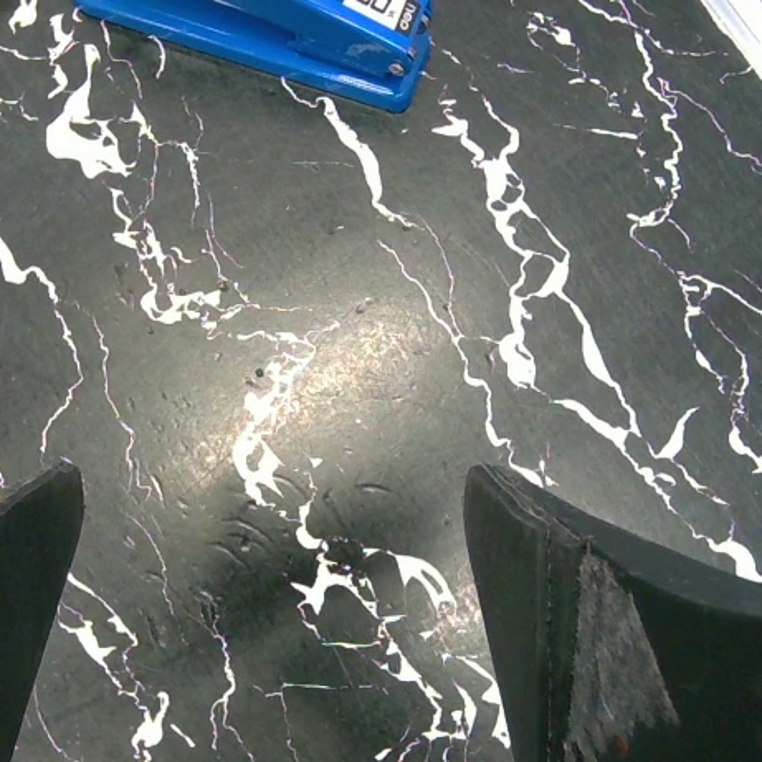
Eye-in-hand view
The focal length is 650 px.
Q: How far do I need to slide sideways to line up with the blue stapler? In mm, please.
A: right: 31
